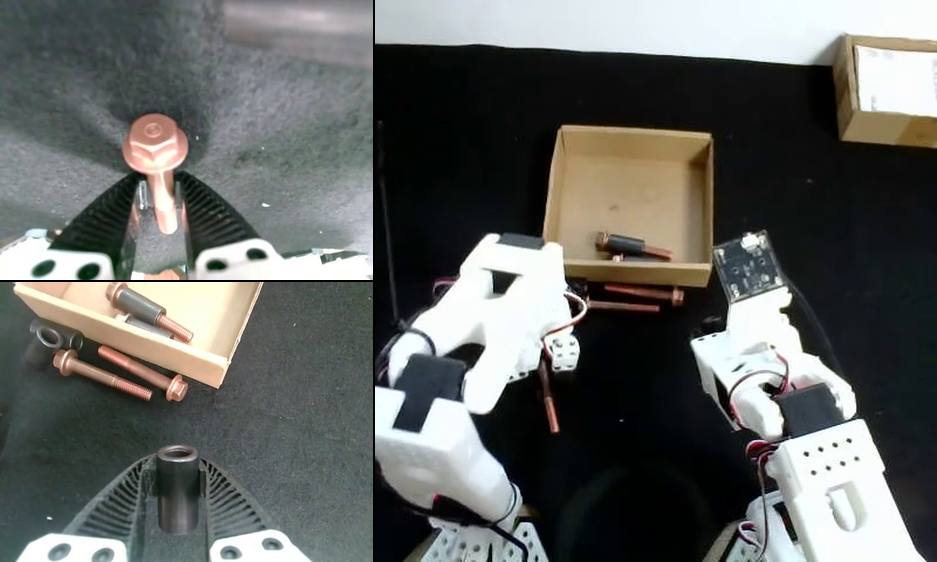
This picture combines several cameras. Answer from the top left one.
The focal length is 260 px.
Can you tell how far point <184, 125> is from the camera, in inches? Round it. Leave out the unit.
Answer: 4
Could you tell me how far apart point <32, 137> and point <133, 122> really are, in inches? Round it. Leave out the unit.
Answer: 2
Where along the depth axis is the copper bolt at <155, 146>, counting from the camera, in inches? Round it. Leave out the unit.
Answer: 3
